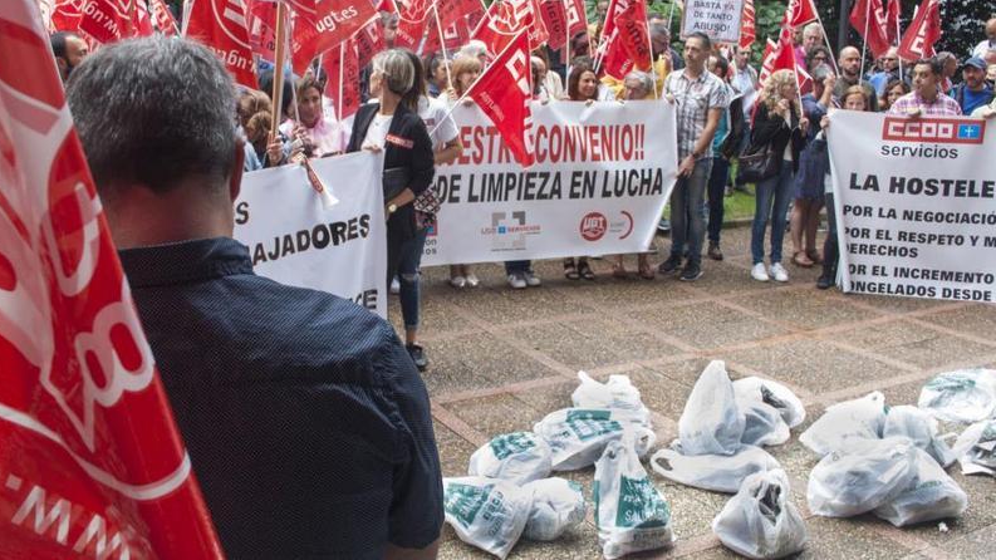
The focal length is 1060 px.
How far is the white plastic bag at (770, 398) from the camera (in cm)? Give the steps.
Opposite edges: (734, 380), (806, 417)
Real size ≈ 41.6 cm
Size in pixels = √((806 − 734)² + (417 − 380)²) = 81 px
Depth = focal length × real size ÷ size in pixels = 1060 × 41.6 ÷ 81 = 544.4 cm
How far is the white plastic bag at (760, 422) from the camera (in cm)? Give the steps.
Opposite edges: (742, 434), (789, 434)
Real size ≈ 23.3 cm
Size in pixels = 789 − 742 = 47 px
Depth = focal length × real size ÷ size in pixels = 1060 × 23.3 ÷ 47 = 525.5 cm
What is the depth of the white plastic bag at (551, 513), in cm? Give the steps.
Opposite edges: (553, 477), (553, 540)
Real size ≈ 25.2 cm
Size in pixels = 540 − 477 = 63 px
Depth = focal length × real size ÷ size in pixels = 1060 × 25.2 ÷ 63 = 424.0 cm
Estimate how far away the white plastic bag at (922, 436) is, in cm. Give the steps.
Opposite edges: (884, 421), (956, 458)
Real size ≈ 37.2 cm
Size in pixels = √((956 − 884)² + (458 − 421)²) = 81 px
Depth = focal length × real size ÷ size in pixels = 1060 × 37.2 ÷ 81 = 486.8 cm
